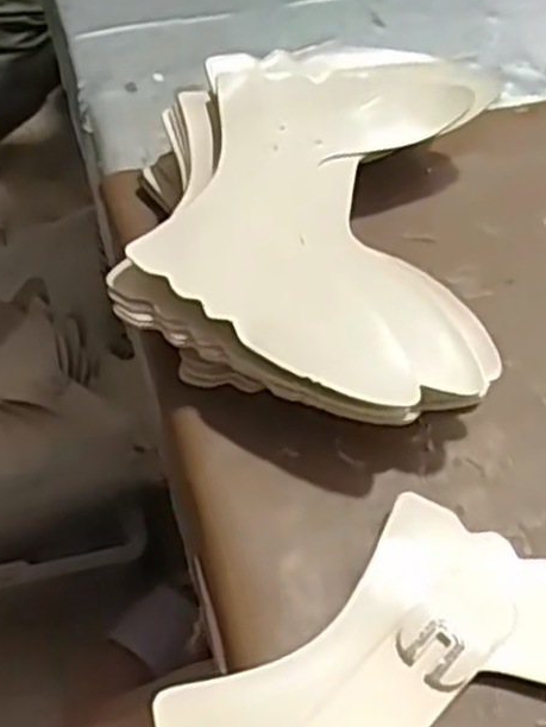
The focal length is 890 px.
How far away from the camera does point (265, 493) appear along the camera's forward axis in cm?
39.7

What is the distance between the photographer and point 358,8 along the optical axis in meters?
0.618

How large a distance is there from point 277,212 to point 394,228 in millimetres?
92

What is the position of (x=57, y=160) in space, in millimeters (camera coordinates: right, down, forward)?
(-379, -357, 1530)

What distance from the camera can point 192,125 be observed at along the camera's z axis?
0.460 meters

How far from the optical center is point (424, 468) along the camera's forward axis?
407mm

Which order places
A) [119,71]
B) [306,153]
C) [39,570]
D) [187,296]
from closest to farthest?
[187,296] → [306,153] → [119,71] → [39,570]

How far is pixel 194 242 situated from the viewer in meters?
0.402

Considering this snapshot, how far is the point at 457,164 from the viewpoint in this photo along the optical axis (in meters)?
0.519

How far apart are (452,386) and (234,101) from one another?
0.188m

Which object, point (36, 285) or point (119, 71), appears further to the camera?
point (36, 285)

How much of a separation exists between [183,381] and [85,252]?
578mm

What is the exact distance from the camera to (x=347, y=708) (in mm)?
341

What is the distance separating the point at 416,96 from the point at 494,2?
21.8 cm

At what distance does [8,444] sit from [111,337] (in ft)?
0.602

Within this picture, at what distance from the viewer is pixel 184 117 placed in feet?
1.531

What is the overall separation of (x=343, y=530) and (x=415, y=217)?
7.45 inches

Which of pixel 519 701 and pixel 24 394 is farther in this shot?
pixel 24 394

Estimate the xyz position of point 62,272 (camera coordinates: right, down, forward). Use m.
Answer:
(-0.236, -0.102, 0.982)

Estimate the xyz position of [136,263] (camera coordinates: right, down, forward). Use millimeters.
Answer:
(-62, -46, 399)

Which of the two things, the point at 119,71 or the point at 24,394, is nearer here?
the point at 119,71

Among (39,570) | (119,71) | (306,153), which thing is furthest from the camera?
(39,570)

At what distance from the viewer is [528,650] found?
1.164ft
